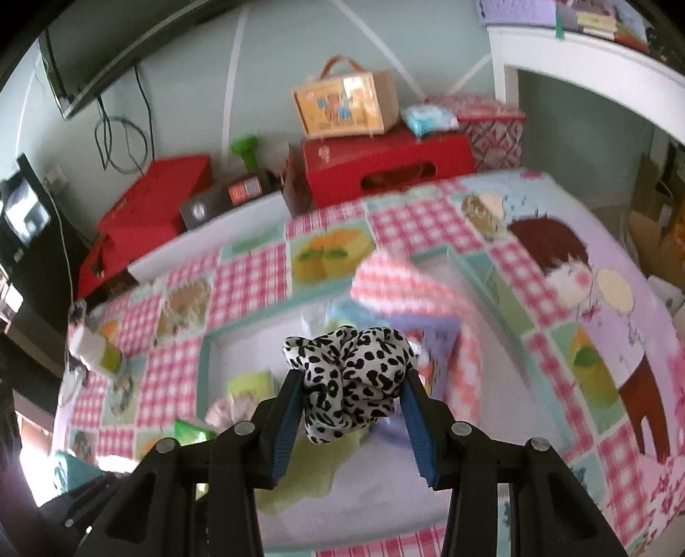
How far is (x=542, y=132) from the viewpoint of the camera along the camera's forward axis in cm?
67.0

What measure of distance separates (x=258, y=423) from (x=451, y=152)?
558 mm

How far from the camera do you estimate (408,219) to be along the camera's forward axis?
1.216 ft

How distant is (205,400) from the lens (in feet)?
0.77

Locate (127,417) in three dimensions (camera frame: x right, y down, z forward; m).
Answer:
(-0.315, 0.190, 0.265)

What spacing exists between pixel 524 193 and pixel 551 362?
0.939 feet

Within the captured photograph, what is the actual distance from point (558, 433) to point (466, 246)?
0.24 m

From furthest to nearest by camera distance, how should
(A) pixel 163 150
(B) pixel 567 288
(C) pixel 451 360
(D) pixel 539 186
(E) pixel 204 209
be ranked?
(A) pixel 163 150 > (E) pixel 204 209 > (D) pixel 539 186 > (B) pixel 567 288 > (C) pixel 451 360

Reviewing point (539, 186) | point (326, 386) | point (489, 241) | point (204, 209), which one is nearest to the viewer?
point (326, 386)

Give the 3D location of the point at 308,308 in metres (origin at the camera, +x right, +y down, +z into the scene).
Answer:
(-0.037, 0.032, 0.295)

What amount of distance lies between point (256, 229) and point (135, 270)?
32.6 cm

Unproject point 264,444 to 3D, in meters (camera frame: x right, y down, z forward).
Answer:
(-0.024, 0.049, 0.069)

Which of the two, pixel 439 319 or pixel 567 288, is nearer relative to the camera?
pixel 439 319

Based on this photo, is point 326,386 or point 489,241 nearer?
point 326,386

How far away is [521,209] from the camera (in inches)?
12.80

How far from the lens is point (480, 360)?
0.17 m

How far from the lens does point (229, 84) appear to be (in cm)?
53.4

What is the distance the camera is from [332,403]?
10.2cm

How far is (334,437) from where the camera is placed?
10.9cm

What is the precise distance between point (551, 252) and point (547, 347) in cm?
13.5

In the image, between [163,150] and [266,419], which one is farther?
[163,150]

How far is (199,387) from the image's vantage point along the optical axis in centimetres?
23.9

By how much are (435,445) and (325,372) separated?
0.06 m
